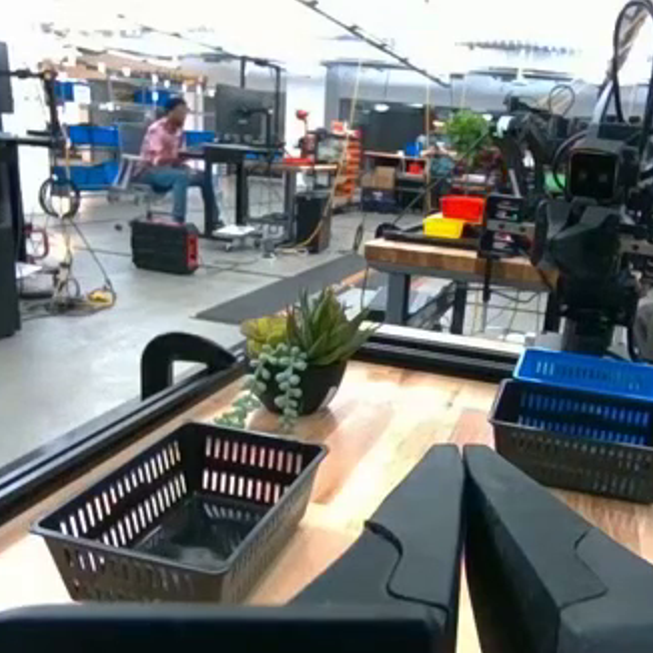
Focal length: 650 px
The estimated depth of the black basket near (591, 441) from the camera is 0.492m.
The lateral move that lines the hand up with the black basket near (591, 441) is 0.126m right.
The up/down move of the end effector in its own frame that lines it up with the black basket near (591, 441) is 0.168m down.
